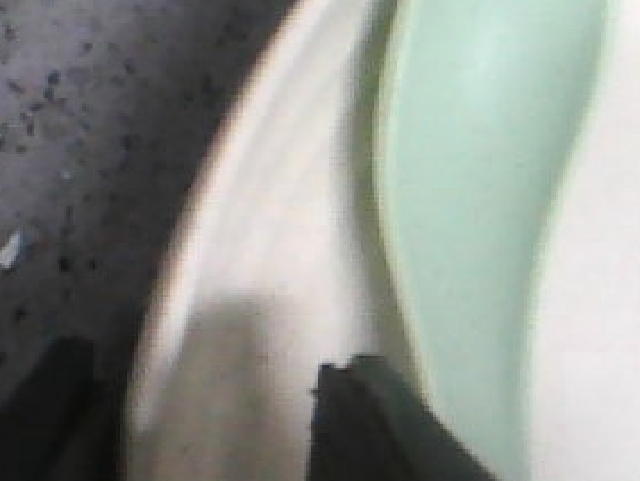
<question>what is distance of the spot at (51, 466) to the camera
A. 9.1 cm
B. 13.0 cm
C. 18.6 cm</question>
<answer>A</answer>
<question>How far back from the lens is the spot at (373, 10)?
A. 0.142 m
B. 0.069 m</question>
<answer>A</answer>
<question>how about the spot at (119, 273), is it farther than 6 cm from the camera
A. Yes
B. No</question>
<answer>A</answer>
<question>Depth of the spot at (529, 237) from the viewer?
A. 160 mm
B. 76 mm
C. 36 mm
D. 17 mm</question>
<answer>A</answer>
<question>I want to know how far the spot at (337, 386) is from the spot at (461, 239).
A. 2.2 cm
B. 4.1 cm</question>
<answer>B</answer>
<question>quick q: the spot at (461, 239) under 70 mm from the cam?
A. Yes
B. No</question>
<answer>B</answer>
